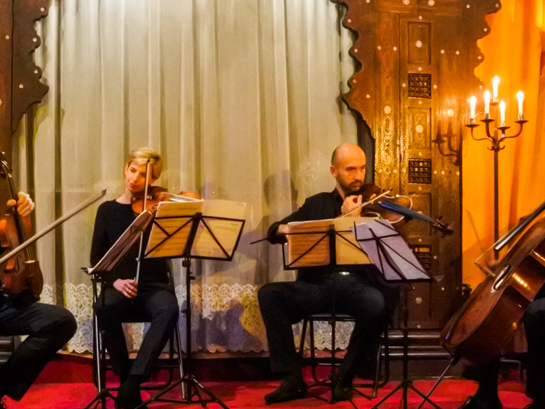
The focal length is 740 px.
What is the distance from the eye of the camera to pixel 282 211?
16.5 ft

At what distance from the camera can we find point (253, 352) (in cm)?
497

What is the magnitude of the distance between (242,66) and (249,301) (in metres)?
1.60

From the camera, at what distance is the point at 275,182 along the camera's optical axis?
506cm

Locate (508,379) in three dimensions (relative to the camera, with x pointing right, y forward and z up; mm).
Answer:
(1525, 4700, -1133)

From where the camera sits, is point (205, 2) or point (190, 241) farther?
point (205, 2)

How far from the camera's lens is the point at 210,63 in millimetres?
5038

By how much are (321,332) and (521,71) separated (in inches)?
93.2

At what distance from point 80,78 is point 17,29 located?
49 centimetres

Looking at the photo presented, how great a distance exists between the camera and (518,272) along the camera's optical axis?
130 inches

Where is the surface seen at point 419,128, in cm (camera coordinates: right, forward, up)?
(102, 506, 53)

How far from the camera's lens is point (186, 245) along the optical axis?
3759 mm

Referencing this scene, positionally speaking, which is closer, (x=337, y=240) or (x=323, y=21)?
(x=337, y=240)

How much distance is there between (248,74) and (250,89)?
0.34ft

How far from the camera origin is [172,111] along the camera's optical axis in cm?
505

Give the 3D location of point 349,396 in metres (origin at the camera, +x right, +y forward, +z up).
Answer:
(0.43, 4.11, -1.07)

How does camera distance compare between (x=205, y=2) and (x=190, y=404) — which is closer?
(x=190, y=404)

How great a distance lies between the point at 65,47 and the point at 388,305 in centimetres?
273

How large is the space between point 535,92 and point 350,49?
1386 mm

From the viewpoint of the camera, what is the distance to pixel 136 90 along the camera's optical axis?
504 centimetres

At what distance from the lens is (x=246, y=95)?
5.07 meters
